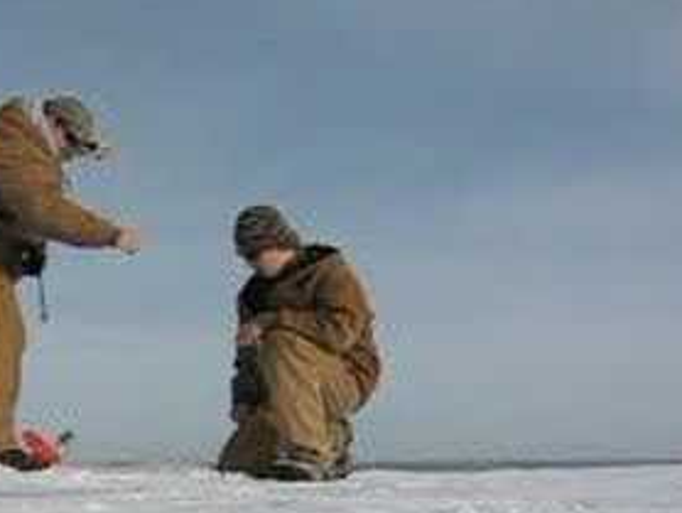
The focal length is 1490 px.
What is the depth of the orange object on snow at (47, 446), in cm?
679.7
